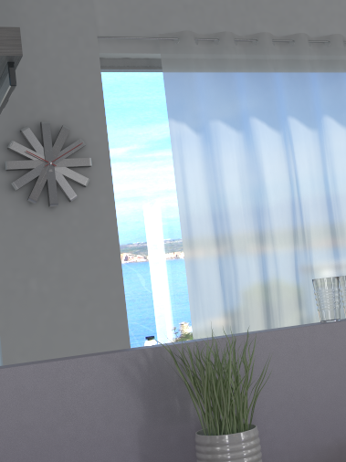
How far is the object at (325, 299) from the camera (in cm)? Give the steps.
Edges: (325, 277), (329, 321)
Physical span ≈ 11.8 cm
Span in the image = √((329 - 325)² + (321 - 277)²) = 44 px
Focal length ≈ 810 px
Depth = focal length · physical span / span in the image = 810 · 11.8 / 44 = 217.2 cm
